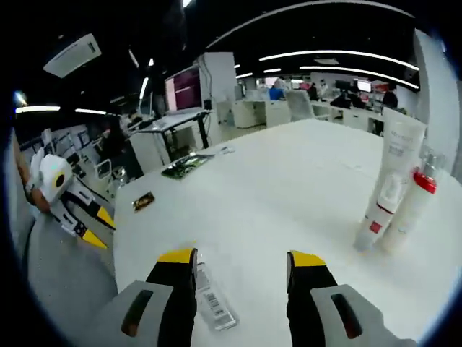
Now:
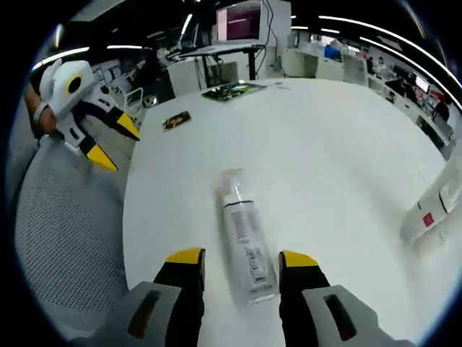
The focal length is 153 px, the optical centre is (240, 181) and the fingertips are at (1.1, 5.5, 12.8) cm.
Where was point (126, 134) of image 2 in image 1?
[105, 224]
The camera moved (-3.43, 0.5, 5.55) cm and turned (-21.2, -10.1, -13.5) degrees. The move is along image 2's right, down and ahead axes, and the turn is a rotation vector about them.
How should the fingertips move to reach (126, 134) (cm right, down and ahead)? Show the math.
In image 1: (105, 224)
Lens distortion: too large to triangulate
Depth ≈ 16.4 cm
Right of the camera ≈ -16.1 cm
Down from the camera ≈ -6.7 cm
From the fingertips = (right, down, depth) - fingertips = (-16.1, -6.7, 16.4) - (1.1, 5.5, 12.8) = (-17.2, -12.2, 3.6) cm
Between the fingers? no
